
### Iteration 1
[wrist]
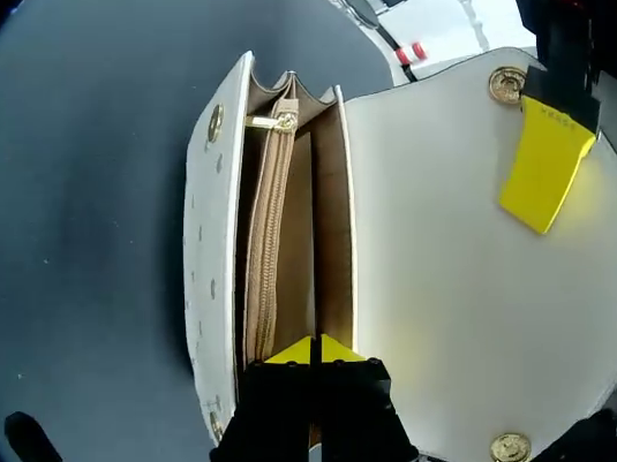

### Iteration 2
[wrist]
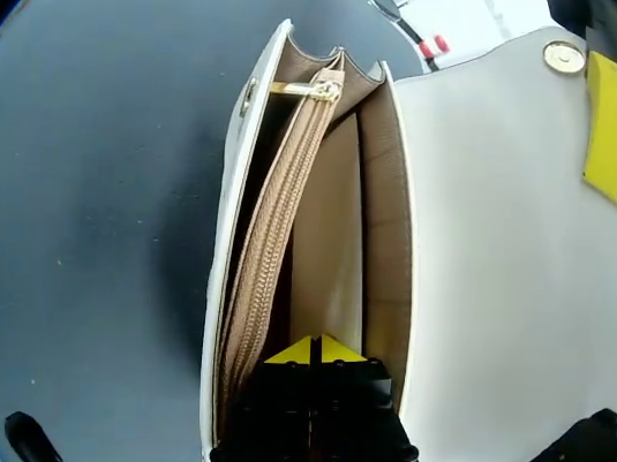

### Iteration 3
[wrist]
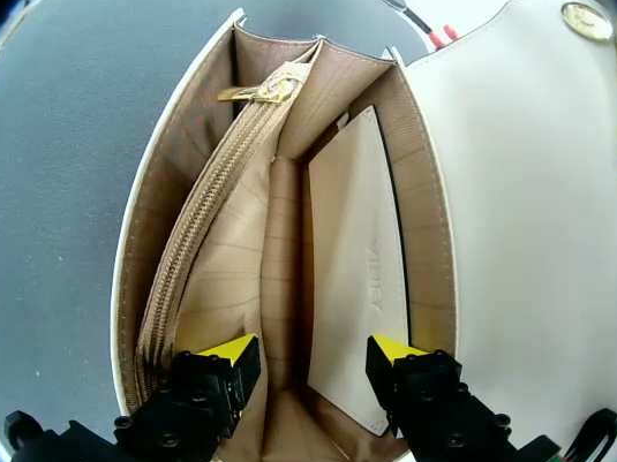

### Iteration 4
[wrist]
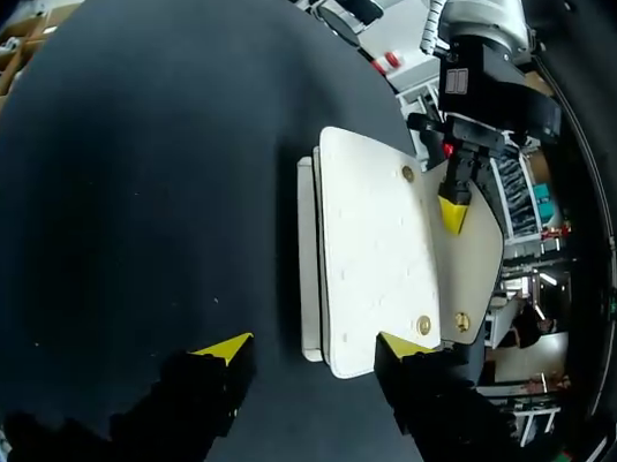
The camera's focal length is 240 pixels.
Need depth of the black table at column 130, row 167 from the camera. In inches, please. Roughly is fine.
about 5 in
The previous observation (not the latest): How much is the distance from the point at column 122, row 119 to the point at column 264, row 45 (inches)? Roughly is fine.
about 5 in
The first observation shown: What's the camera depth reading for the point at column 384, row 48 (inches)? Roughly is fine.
about 92 in
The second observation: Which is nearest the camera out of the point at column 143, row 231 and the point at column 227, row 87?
the point at column 143, row 231
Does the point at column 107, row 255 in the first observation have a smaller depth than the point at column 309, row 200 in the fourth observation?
yes
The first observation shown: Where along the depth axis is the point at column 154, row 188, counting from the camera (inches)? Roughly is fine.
about 6 in
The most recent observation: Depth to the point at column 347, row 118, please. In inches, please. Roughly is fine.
about 14 in
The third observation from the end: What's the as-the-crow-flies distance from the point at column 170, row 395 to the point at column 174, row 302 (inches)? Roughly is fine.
about 3 in
